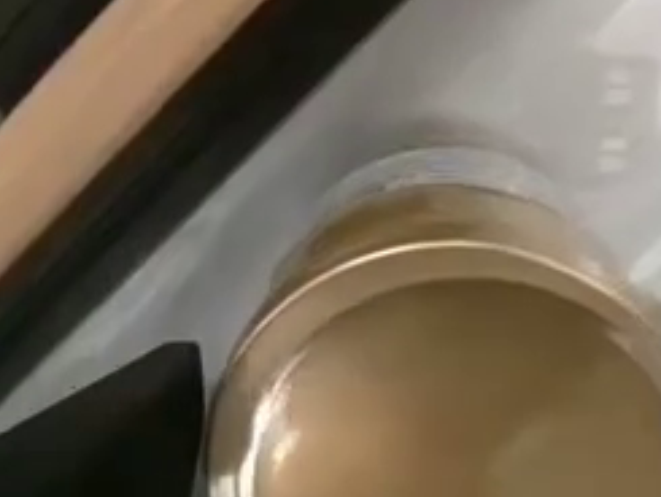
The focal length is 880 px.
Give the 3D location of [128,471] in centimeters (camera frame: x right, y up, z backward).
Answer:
(-1.9, -2.1, -8.4)

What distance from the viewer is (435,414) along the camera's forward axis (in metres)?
0.100

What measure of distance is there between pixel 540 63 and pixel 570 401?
114 mm

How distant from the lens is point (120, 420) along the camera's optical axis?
0.084 metres

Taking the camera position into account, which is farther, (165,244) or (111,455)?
(165,244)

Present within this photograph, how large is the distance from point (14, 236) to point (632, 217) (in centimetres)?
14.4

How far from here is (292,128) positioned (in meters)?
0.204

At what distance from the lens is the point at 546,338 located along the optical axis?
0.316ft

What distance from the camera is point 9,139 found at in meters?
0.207

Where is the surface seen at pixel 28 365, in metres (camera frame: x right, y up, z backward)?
(-0.076, -0.030, -0.228)

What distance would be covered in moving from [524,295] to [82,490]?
0.162ft

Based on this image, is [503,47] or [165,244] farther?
[165,244]

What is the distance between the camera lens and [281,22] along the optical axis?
0.611ft

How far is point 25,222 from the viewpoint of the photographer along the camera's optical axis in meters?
0.205

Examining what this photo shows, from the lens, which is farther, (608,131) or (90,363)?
(90,363)

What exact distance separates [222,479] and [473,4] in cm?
12.7

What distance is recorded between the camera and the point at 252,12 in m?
0.184

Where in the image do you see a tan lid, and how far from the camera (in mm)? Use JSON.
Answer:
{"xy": [454, 457], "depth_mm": 101}
